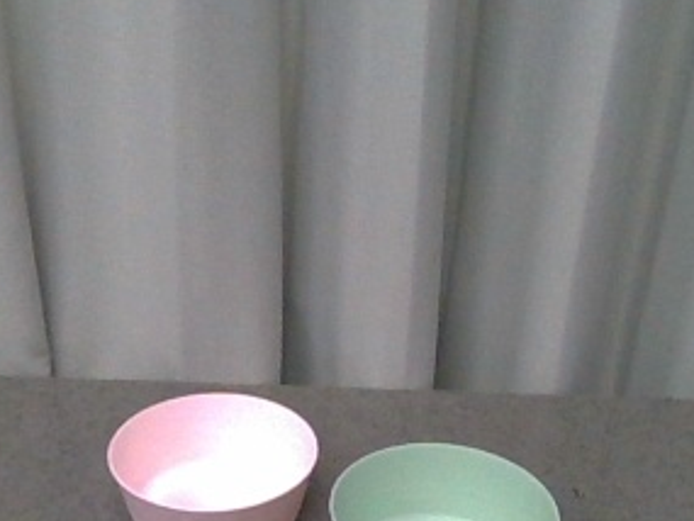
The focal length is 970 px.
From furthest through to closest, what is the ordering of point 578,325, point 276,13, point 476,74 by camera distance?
point 578,325 > point 476,74 > point 276,13

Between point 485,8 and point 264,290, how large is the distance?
0.235 metres

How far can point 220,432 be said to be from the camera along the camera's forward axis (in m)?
0.599

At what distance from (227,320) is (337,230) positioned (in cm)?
10.0

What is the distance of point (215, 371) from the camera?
2.320ft

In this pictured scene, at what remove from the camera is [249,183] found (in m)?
0.656

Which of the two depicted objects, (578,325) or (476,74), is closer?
(476,74)

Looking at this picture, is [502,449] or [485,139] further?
[485,139]

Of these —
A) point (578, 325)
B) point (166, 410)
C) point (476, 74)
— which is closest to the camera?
point (166, 410)

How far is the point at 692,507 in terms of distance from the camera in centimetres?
58.8

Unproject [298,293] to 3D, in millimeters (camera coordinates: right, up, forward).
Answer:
(-36, -25, 713)

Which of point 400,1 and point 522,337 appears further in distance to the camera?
point 522,337

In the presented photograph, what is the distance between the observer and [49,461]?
1.978ft

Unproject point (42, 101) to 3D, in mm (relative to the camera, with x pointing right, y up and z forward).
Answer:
(-200, 104, 644)

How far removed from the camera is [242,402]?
0.599 m

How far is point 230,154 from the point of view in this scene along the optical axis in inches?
25.24

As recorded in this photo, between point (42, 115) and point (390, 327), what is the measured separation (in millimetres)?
279

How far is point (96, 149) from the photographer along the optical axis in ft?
2.125

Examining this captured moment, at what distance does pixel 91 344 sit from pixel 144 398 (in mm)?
65

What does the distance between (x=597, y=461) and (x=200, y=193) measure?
312 millimetres

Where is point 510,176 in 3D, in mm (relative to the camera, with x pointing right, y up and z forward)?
(110, 55, 689)

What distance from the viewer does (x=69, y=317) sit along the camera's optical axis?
70.5cm

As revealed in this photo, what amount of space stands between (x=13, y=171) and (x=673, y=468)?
0.475 meters
